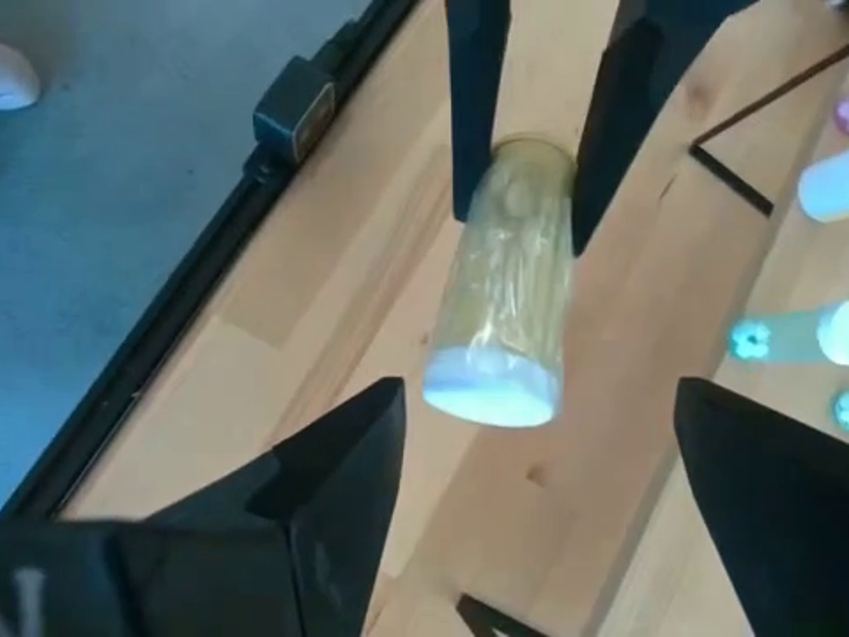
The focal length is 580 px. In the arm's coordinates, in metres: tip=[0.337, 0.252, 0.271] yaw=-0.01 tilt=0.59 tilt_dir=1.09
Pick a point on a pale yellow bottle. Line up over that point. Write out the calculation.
Pale yellow bottle: pixel (492, 372)
Where the gripper would land: (531, 413)
Gap right in the image: about -0.010 m
Gap up in the image: about 0.008 m
Image right, in the arm's axes = (cos(yaw), sin(yaw)) = (cos(-0.01), sin(-0.01)) = (1.000, -0.010)
Image up, in the arm's axes = (-sin(yaw), cos(yaw)) = (0.010, 1.000)
Move = gap right * image right + gap up * image up = -0.010 * (1.000, -0.010) + 0.008 * (0.010, 1.000) = (-0.010, 0.008) m
New position = tip + move = (0.337, 0.252) + (-0.010, 0.008) = (0.327, 0.260) m
Length of the move = sqrt((-0.010)^2 + 0.008^2) = 0.013 m
Lined up already (within 0.02 m)? 0.013 < 0.02, so yes
